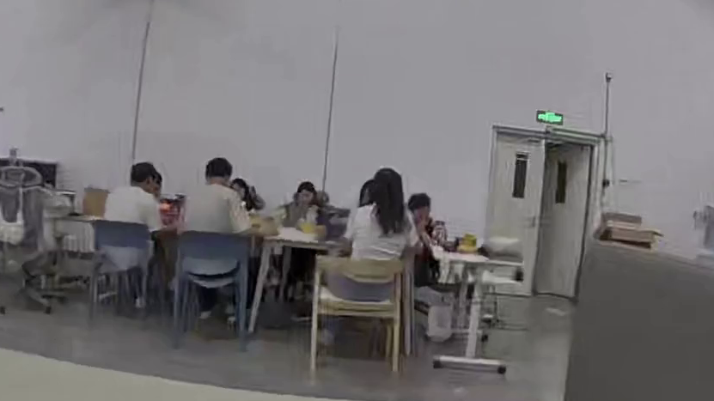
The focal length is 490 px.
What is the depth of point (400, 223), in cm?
294.2
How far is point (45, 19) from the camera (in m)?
5.71
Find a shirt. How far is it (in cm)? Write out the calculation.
Position in the image: (369, 240)
Edge pixels: (347, 227), (409, 243)
Apparent size = √((409 − 347)² + (243 − 227)²) = 64 px
Actual size ≈ 38.9 cm
Depth = focal length × actual size / apparent size = 490 × 38.9 / 64 = 297.8 cm
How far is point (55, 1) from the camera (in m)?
5.68
